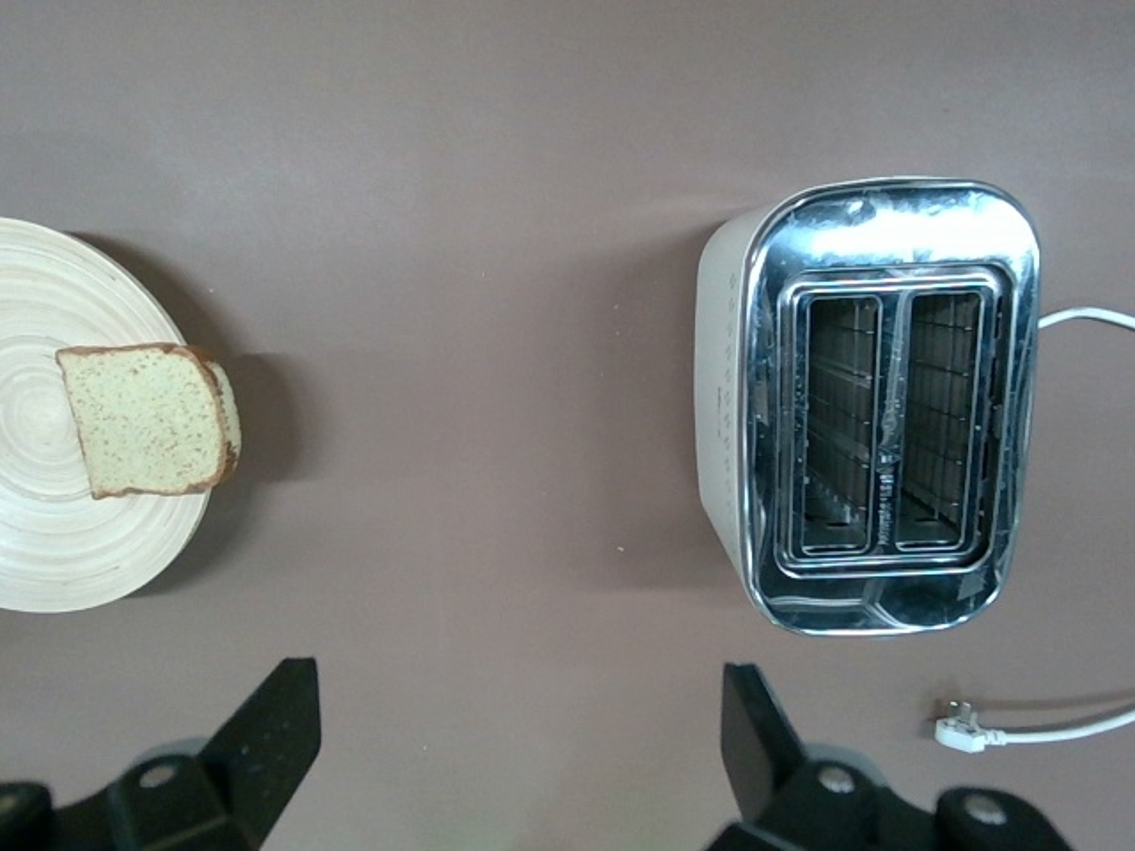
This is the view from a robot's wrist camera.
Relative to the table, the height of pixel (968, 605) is 7.0 in.
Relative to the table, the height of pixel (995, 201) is 7.0 in.
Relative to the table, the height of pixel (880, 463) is 6.9 in.
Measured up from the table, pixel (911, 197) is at 7.0 in.
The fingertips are 15.2 in off the table.
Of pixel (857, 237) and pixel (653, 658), pixel (653, 658) is lower.
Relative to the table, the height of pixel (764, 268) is 7.1 in.
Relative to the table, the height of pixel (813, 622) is 7.0 in.
